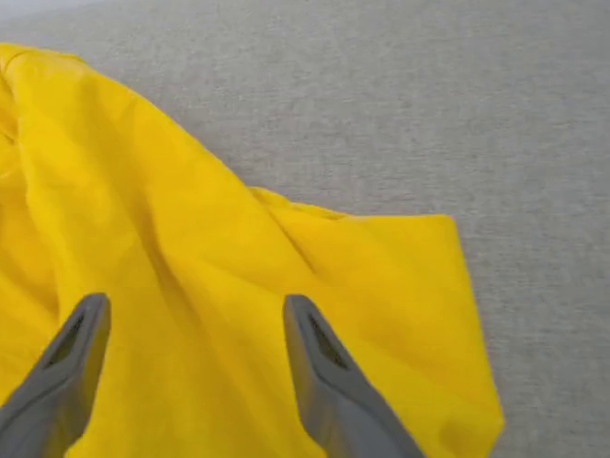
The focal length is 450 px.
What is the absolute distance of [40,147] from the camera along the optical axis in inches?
6.14

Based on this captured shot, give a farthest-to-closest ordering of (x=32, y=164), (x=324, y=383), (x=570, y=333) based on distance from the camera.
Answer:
(x=570, y=333) > (x=32, y=164) > (x=324, y=383)

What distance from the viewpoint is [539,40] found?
26.7 centimetres

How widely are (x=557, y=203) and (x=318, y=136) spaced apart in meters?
0.103

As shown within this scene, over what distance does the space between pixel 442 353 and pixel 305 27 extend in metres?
0.211

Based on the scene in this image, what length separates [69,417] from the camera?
7.1 cm

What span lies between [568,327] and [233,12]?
0.256m

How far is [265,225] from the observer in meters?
0.168

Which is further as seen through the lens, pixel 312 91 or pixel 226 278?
pixel 312 91

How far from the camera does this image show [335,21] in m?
0.285

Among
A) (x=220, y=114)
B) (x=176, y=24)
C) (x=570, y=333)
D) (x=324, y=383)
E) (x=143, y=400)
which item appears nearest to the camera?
(x=324, y=383)

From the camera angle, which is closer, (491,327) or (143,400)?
(143,400)

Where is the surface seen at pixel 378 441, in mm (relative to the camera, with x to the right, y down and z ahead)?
(11, 32, 72)

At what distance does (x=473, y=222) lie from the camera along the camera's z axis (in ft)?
0.668

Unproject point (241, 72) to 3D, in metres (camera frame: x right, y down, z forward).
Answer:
(-0.037, -0.090, 0.261)

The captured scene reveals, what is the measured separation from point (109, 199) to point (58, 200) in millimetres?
18

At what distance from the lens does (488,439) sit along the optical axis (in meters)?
0.140

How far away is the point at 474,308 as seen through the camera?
171 millimetres

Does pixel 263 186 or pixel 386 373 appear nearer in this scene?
pixel 386 373

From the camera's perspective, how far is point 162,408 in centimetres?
13.0

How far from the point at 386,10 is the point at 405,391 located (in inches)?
9.15

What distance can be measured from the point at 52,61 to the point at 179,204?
9.2 cm

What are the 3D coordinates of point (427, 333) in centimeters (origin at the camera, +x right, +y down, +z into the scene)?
(3.8, 3.4, 15.7)
